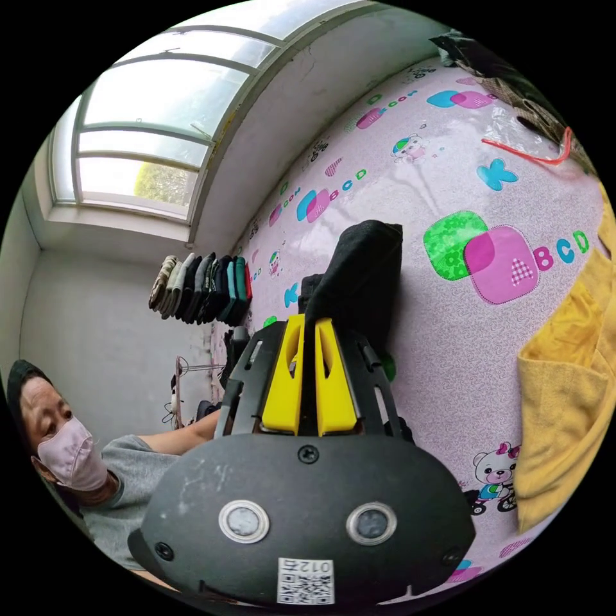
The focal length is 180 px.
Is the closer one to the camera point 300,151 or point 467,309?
point 467,309

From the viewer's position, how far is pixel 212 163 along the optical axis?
3.181 ft

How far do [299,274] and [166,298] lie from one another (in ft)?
2.948

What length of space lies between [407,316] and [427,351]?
0.102 meters

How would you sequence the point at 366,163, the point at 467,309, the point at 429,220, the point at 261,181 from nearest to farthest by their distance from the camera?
the point at 467,309 → the point at 429,220 → the point at 366,163 → the point at 261,181

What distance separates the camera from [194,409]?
180.4cm

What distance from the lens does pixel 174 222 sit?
1.643 m

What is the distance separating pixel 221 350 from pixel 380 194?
6.436 feet

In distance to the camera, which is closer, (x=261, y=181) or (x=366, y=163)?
(x=366, y=163)

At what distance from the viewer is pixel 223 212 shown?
1.456m

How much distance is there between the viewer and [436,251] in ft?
1.233

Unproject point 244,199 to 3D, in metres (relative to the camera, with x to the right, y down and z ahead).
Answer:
(-0.598, -1.038, 1.386)

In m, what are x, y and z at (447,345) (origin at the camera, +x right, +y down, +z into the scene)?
(0.311, 0.070, 0.336)

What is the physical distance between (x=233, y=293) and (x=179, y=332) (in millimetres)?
1557

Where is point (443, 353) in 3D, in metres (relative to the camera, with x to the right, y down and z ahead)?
(0.304, 0.089, 0.340)

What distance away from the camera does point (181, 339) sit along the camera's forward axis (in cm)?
204.8

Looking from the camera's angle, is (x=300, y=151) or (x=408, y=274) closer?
(x=408, y=274)

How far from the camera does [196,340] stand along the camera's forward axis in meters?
2.181

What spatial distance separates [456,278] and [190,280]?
132.1cm

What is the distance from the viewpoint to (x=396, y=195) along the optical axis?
1.549 feet

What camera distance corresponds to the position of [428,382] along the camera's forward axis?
354 millimetres

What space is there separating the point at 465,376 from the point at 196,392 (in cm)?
257.9

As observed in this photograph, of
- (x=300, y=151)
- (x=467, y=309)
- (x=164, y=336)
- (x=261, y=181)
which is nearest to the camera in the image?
(x=467, y=309)
